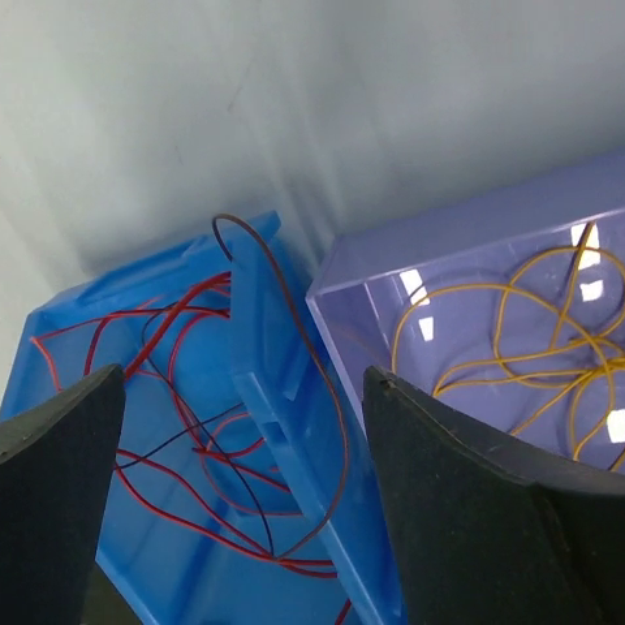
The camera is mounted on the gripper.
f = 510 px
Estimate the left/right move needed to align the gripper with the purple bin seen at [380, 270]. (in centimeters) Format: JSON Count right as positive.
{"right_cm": 5.5}
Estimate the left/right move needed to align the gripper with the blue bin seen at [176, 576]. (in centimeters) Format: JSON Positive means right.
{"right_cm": -4.4}
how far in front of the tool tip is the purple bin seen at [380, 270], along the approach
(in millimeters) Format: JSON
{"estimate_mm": 61}
